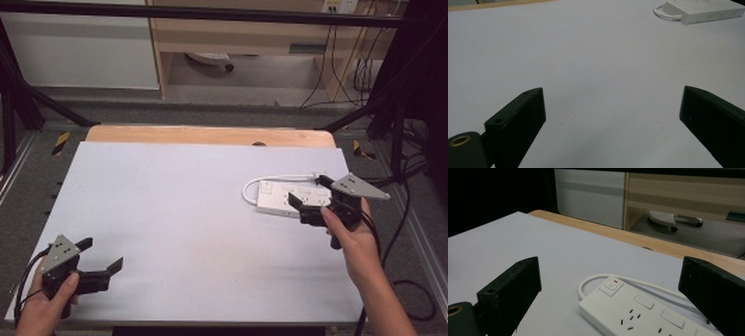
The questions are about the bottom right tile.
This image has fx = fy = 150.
Would you say the power strip at 644,311 is behind pixel 466,251, depth-wise, from the camera's view?
=> No
At what distance from the camera does pixel 704,212 appear? Roughly is fine. Answer in a sentence.
=> From the viewpoint of this photo, pixel 704,212 is 48 in away.
Would you say pixel 573,181 or pixel 624,185 is farther from the camera? Answer in a sentence.
=> Checking pixel 573,181 against pixel 624,185, the farther from the camera turns out to be pixel 573,181.
Compared to pixel 696,321, how much farther from the lens is pixel 624,215? Roughly is fine. Answer in a sentence.
=> The additional distance from the camera to pixel 624,215, beyond pixel 696,321, is 51 in.
